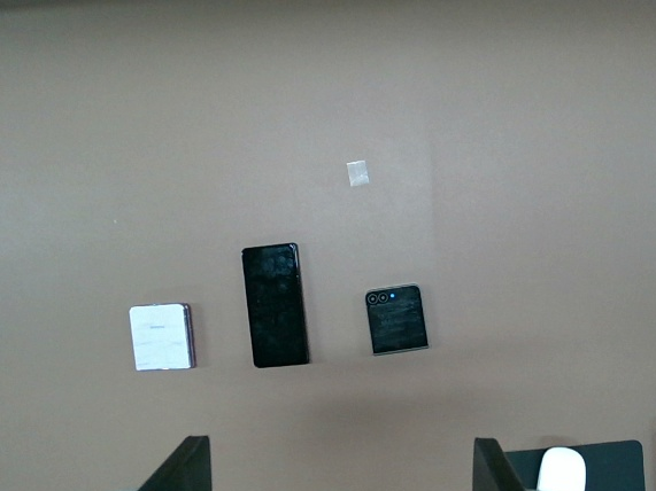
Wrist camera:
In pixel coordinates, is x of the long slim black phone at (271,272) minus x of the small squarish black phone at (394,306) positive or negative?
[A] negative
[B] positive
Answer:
[A]
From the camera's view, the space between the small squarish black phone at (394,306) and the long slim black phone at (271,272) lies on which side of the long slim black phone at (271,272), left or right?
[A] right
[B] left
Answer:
[A]
